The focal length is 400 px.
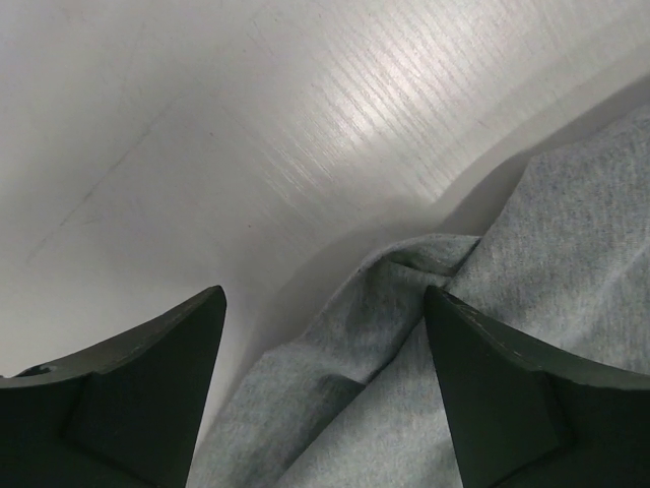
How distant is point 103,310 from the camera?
0.156 metres

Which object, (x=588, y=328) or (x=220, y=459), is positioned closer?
(x=588, y=328)

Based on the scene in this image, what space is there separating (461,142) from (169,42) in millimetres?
103

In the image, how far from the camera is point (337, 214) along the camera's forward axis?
0.489ft

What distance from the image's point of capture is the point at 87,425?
0.220 feet

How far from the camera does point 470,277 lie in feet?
0.455

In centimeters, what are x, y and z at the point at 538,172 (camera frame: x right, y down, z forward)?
(7.3, -2.7, 13.6)

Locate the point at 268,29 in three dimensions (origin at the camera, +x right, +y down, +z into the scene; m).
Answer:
(-0.019, -0.070, 0.125)

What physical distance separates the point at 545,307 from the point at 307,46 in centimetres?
11.9

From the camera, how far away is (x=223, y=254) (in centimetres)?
15.2

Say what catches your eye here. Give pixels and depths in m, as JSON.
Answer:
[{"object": "grey t-shirt", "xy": [406, 356], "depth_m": 0.151}]

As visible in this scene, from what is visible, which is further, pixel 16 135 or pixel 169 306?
pixel 169 306

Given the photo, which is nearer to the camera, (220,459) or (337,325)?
(337,325)

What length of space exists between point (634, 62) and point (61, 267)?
22.0 centimetres

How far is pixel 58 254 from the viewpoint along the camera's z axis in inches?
5.77

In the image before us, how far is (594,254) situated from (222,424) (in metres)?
0.164

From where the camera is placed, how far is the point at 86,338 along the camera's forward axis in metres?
0.160

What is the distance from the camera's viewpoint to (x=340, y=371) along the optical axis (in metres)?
0.156
